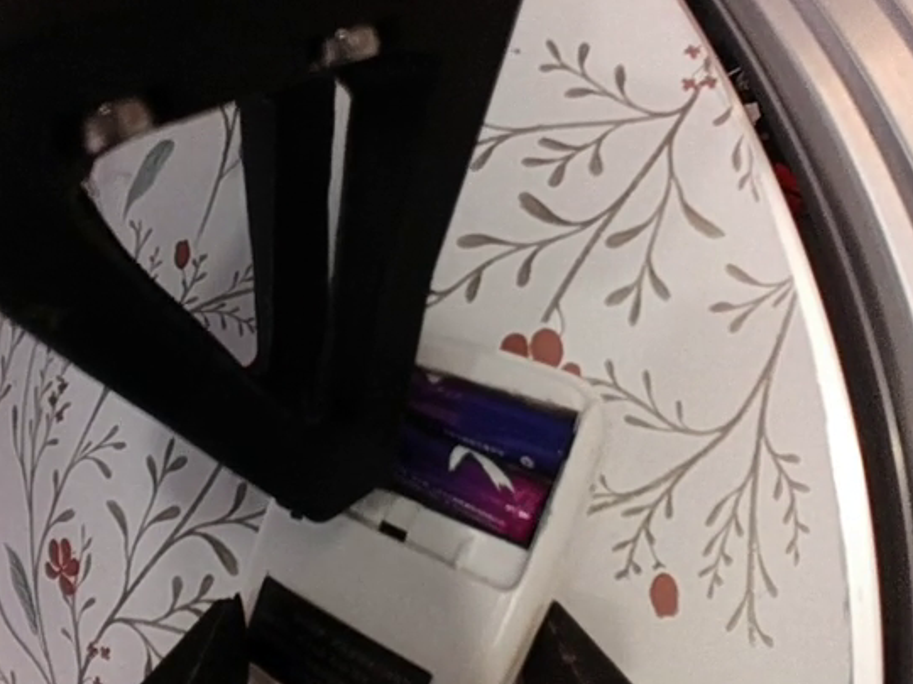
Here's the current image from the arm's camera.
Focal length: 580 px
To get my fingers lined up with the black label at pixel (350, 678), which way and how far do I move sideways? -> Left: 0.006 m.
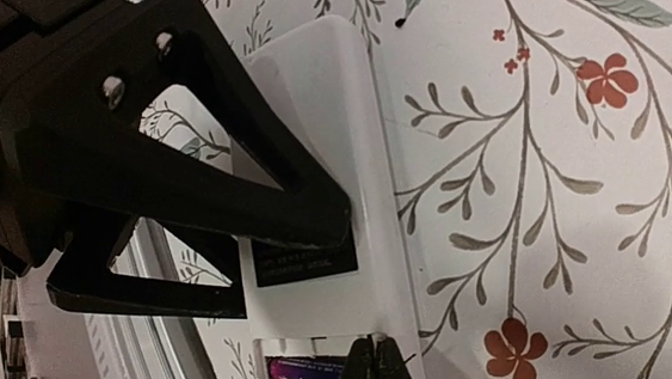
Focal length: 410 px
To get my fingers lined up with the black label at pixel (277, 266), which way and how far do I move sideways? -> Left: 0.028 m.
